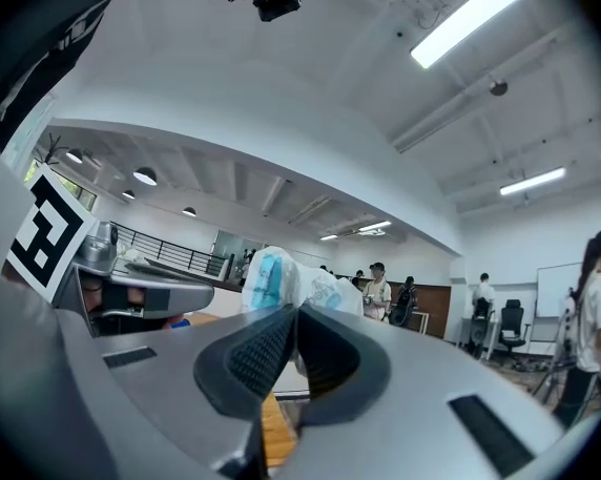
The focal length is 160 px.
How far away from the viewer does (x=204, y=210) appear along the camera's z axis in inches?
229.45

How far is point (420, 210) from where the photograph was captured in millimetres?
2128

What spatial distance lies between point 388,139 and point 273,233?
5448 mm

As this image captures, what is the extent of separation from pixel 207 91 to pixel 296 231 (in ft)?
19.098

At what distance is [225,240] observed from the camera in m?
6.351

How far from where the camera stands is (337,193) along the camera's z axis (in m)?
1.645

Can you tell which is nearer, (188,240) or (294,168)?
(294,168)

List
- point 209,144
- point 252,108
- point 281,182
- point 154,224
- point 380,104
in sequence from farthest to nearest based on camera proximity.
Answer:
point 154,224
point 281,182
point 380,104
point 252,108
point 209,144

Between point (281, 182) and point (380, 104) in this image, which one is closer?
point (380, 104)

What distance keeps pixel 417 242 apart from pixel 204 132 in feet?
17.370

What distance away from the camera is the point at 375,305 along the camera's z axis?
2.181 metres

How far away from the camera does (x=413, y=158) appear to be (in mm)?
2218

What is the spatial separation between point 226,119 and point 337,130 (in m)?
1.289

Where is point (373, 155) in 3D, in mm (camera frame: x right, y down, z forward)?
(981, -1106, 1865)

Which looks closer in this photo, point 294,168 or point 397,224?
point 294,168

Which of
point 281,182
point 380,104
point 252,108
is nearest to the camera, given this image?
point 252,108

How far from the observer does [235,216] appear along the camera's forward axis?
6278 mm

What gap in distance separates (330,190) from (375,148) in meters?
1.078

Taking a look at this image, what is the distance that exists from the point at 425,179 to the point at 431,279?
2.700m

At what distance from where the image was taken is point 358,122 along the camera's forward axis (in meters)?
1.860

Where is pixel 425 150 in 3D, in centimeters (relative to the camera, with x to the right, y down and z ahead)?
(203.6, -141.4, 199.5)

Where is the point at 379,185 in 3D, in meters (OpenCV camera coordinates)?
(1.000, -0.675, 1.827)

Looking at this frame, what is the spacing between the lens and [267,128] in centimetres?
137.5
